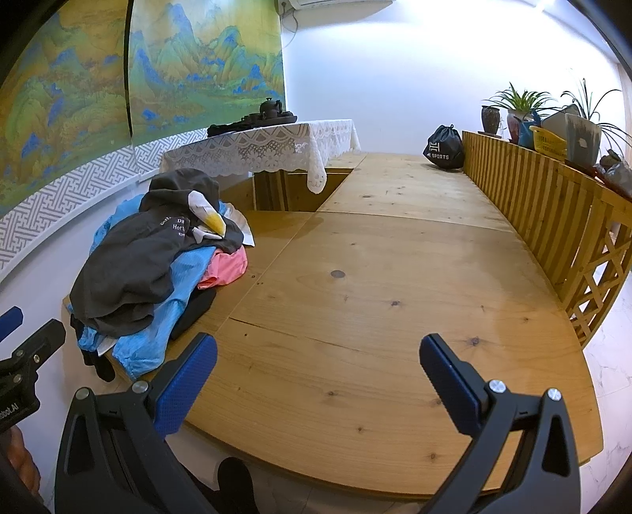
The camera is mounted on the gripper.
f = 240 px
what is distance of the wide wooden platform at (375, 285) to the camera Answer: Roughly 46.7 cm.
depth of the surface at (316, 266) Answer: Roughly 54.2 cm.
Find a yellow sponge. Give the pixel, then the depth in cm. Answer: I can't tell, because I don't see any yellow sponge.
